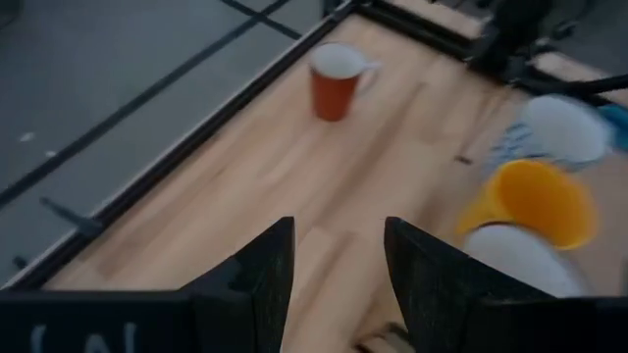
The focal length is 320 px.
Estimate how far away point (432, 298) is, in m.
0.074
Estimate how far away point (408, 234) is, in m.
0.090
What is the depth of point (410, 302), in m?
0.086
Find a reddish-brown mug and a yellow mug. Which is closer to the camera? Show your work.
Reddish-brown mug: pixel (339, 63), depth ~ 53.9 cm
Yellow mug: pixel (533, 197), depth ~ 31.5 cm
Comparison: 31.5 < 53.9
Closer: yellow mug
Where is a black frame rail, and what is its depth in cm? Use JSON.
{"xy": [406, 23], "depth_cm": 78.1}
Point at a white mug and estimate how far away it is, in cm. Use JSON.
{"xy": [559, 132], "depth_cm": 31.6}
